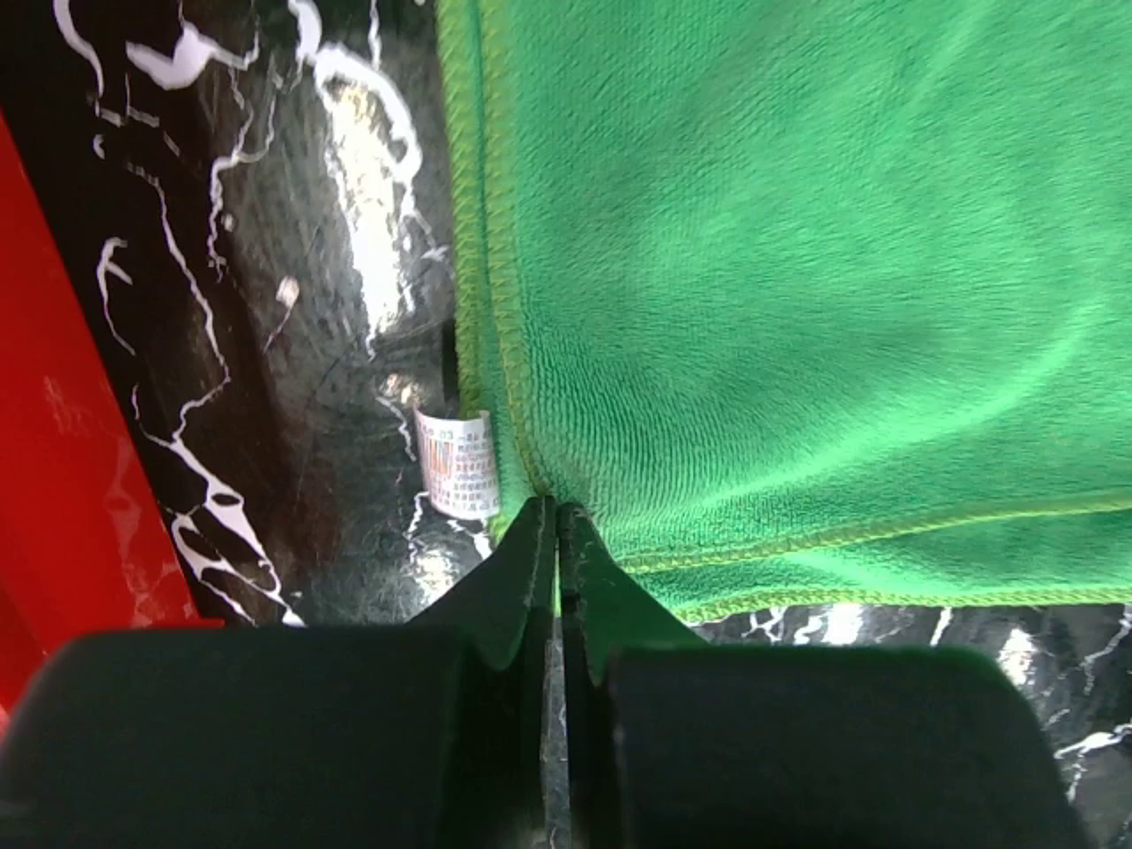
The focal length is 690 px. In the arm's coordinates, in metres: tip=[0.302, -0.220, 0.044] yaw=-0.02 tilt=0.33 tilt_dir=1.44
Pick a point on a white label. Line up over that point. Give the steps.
White label: at (457, 450)
Where the gripper would land: (558, 478)
Error right in the picture ≈ -0.024 m
Error up in the picture ≈ 0.005 m
Picture right, in the arm's axes = (cos(yaw), sin(yaw)) = (cos(-0.02), sin(-0.02)) = (1.000, -0.020)
Picture up, in the arm's axes = (-sin(yaw), cos(yaw)) = (0.020, 1.000)
Move = error right × picture right + error up × picture up = -0.024 × (1.000, -0.020) + 0.005 × (0.020, 1.000) = (-0.024, 0.005) m
New position = tip + move = (0.302, -0.220) + (-0.024, 0.005) = (0.278, -0.215) m
Length of the move = √((-0.024)² + 0.005²) = 0.025 m
Lined up before moving (within 0.02 m)? 0.025 ≥ 0.02, so no
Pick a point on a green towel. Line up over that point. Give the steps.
Green towel: at (796, 252)
Where the gripper would land: (558, 478)
Error right in the picture ≈ 0.051 m
Error up in the picture ≈ 0.052 m
Picture right, in the arm's axes = (cos(yaw), sin(yaw)) = (cos(-0.02), sin(-0.02)) = (1.000, -0.020)
Picture up, in the arm's axes = (-sin(yaw), cos(yaw)) = (0.020, 1.000)
Move = error right × picture right + error up × picture up = 0.051 × (1.000, -0.020) + 0.052 × (0.020, 1.000) = (0.052, 0.051) m
New position = tip + move = (0.302, -0.220) + (0.052, 0.051) = (0.354, -0.169) m
Length of the move = √(0.052² + 0.051²) = 0.073 m
Lined up before moving (within 0.02 m)? 0.073 ≥ 0.02, so no
